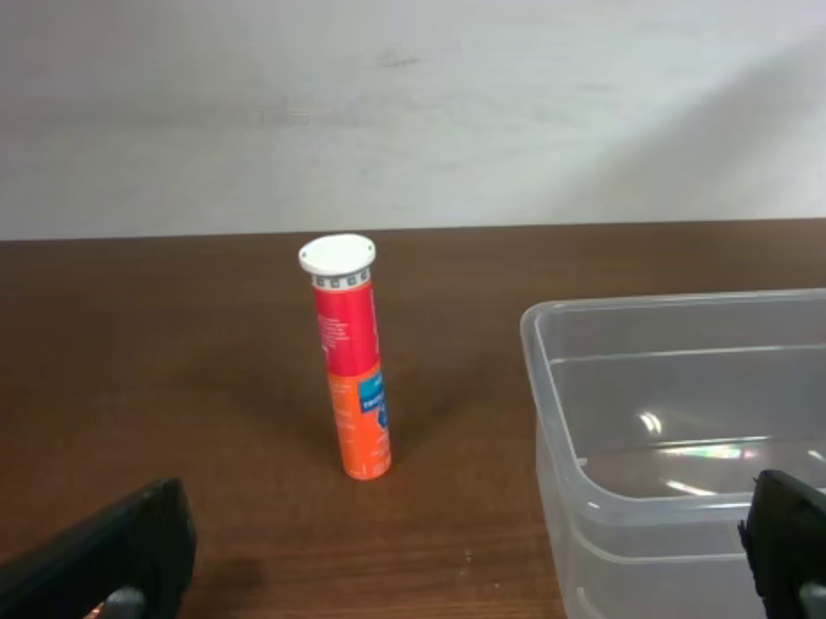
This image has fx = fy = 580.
Tell me how far the end effector's fingertips are from the white cap located at (x=335, y=255). No need to be exact.
Answer: 19 cm
Tell me how far the end effector's fingertips are from the container located at (x=699, y=389). No need to be exact.
Answer: 26 cm
